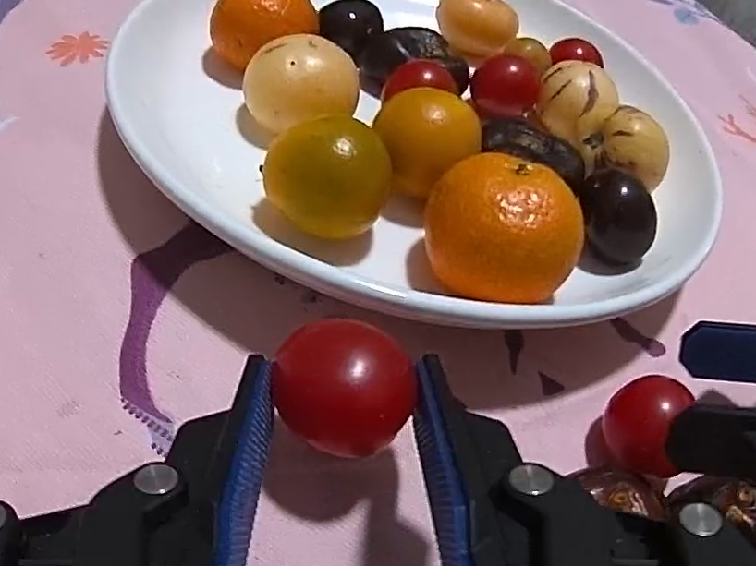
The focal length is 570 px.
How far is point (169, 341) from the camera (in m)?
0.15
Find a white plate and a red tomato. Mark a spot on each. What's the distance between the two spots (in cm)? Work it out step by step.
White plate: at (176, 110), depth ≈ 21.1 cm
Red tomato: at (341, 377), depth ≈ 10.8 cm
Offset across the image ≈ 9.9 cm
Depth offset = 21.1 - 10.8 = 10.3 cm
Distance = √(offset across the image² + depth offset²) = √(9.9² + 10.3²) = 14.3 cm
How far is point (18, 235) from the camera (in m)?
0.17
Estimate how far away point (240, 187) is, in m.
0.19
